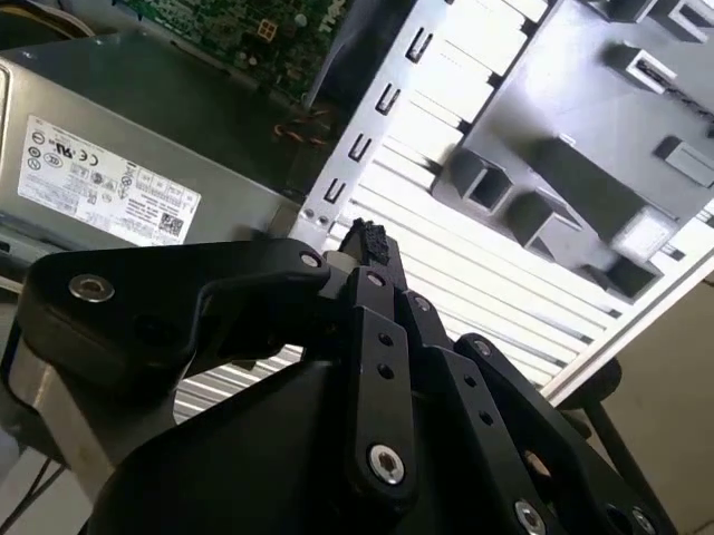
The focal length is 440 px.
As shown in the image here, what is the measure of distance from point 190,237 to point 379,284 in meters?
0.137

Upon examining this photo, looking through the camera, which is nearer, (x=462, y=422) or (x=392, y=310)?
(x=462, y=422)

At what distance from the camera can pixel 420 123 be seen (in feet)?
1.130

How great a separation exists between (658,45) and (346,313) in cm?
34.1

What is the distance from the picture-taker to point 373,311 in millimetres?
99

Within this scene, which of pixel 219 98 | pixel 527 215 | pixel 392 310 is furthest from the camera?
pixel 527 215

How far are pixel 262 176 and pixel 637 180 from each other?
318 mm

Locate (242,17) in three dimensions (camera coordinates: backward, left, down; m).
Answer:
(-0.295, 0.076, -0.168)

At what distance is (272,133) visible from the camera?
0.887ft

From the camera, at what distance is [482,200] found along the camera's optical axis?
34.2 cm

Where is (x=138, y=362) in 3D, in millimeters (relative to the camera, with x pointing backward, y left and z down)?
(-63, 31, 14)

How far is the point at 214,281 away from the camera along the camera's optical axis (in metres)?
0.086

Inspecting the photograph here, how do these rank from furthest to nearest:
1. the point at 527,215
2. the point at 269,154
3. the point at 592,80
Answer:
the point at 527,215 → the point at 592,80 → the point at 269,154

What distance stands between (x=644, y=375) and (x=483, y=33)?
179.1 centimetres

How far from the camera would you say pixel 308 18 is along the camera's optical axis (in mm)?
296

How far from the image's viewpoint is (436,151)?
14.04 inches

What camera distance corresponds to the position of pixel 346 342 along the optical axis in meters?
0.094

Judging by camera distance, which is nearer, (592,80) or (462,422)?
(462,422)

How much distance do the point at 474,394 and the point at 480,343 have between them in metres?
0.029

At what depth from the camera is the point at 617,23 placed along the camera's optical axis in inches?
11.91

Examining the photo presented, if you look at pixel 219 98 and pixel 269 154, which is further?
pixel 219 98

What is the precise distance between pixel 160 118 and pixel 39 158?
57 mm

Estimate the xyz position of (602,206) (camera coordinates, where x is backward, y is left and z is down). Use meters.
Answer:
(-0.262, -0.148, -0.036)
